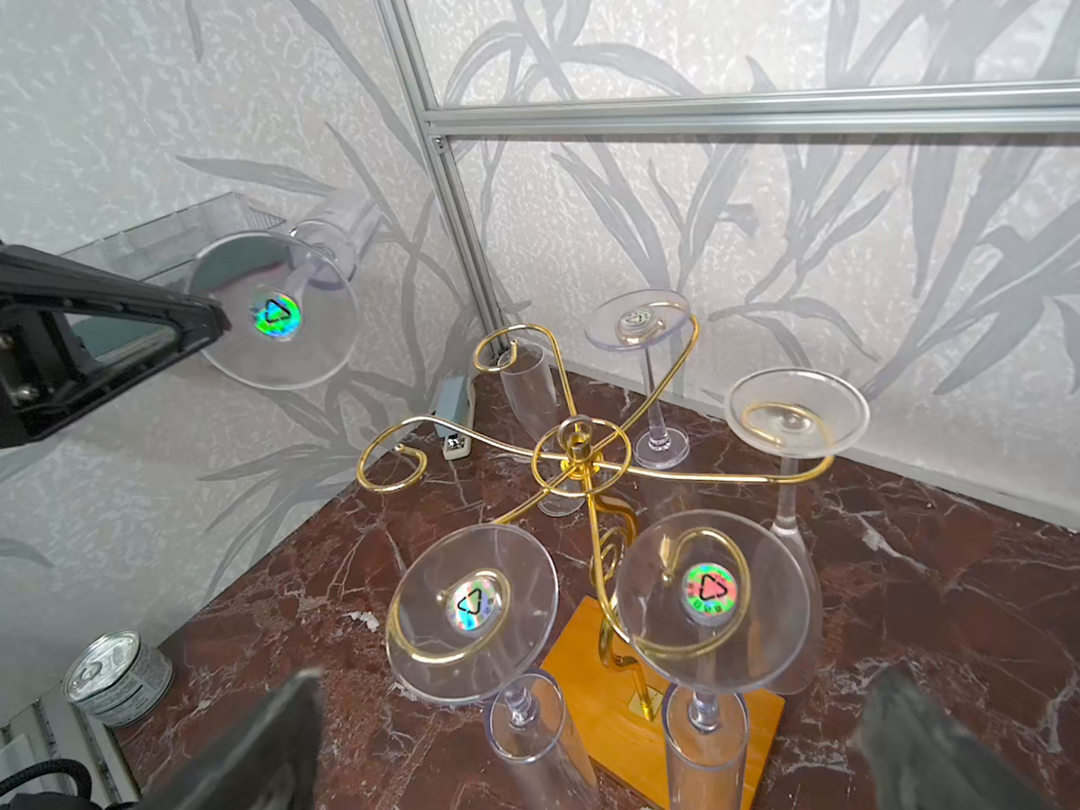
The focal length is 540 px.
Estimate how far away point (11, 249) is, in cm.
21.9
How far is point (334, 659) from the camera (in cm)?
60.6
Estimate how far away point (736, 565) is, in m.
0.215
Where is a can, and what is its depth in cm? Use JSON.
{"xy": [118, 679], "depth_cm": 57.0}
